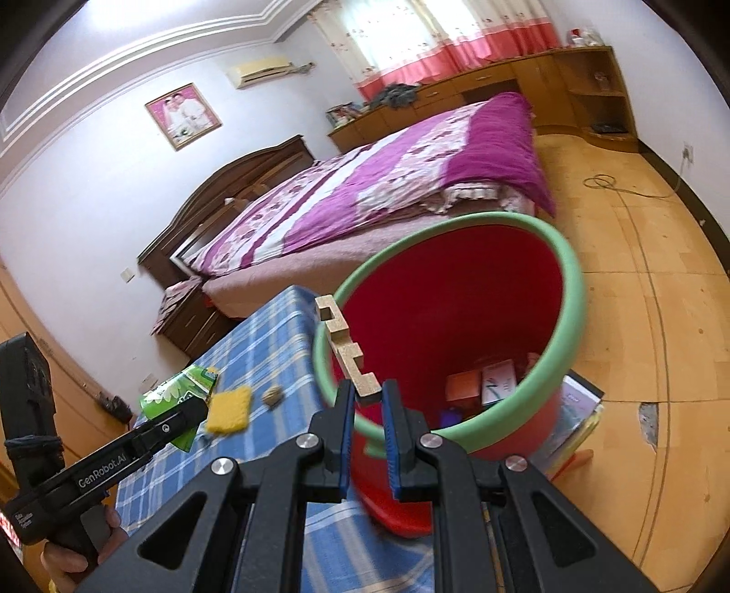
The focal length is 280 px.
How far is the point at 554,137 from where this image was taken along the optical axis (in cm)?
166.0

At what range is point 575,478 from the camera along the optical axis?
413 mm

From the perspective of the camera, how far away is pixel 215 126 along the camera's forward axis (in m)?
1.888

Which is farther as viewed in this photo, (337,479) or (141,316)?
(141,316)

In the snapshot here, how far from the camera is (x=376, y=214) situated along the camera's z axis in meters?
0.709

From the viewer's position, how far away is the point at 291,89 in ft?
8.099

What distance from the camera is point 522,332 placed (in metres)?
0.339

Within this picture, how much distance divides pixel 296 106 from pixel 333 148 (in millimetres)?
750

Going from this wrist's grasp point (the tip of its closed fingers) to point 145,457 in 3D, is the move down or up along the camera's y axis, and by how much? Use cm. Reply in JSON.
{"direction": "down", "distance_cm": 3.6}

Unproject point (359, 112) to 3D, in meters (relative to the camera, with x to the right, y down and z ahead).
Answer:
(-0.080, -2.491, 2.747)

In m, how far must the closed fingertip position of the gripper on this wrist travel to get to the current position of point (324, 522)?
0.122

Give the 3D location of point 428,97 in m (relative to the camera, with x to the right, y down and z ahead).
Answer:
(0.619, -2.181, 2.105)

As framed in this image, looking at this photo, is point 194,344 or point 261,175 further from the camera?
point 261,175

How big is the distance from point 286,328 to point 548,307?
0.342 metres

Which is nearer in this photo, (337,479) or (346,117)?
(337,479)

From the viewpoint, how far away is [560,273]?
0.172 meters

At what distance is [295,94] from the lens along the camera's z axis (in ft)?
8.271

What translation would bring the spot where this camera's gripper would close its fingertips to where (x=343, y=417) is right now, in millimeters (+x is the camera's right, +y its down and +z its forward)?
(-9, -2, -37)

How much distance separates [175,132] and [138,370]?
2.004 meters

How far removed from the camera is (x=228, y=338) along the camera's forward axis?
501 mm

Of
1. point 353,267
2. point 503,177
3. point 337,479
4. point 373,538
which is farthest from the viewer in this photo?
point 353,267

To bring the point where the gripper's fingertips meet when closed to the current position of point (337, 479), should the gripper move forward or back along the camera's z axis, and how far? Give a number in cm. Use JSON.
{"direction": "back", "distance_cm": 6.2}

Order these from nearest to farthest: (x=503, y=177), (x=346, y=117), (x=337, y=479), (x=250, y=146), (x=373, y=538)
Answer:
(x=337, y=479)
(x=373, y=538)
(x=503, y=177)
(x=250, y=146)
(x=346, y=117)

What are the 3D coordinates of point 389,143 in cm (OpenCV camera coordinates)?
(14.6, -109.7, 152.7)

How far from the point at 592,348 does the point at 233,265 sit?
1674 mm

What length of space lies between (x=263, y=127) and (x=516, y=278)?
305.5cm

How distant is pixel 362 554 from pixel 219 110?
312.9 cm
